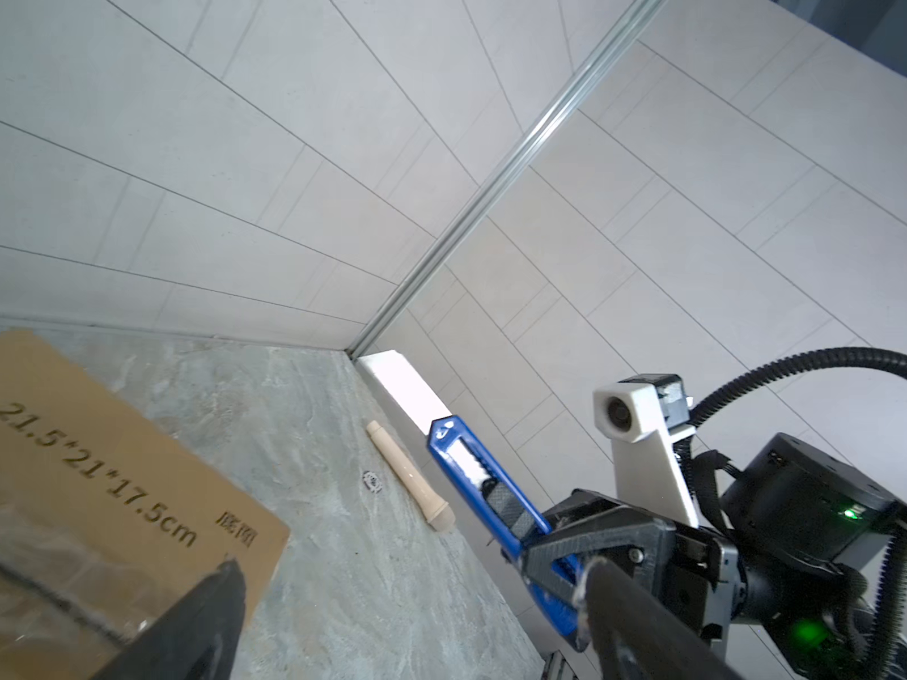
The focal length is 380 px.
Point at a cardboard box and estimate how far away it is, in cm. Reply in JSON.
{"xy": [33, 466], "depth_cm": 19.0}
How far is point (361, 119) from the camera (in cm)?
52.1
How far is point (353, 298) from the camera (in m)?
0.83
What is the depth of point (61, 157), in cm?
37.0
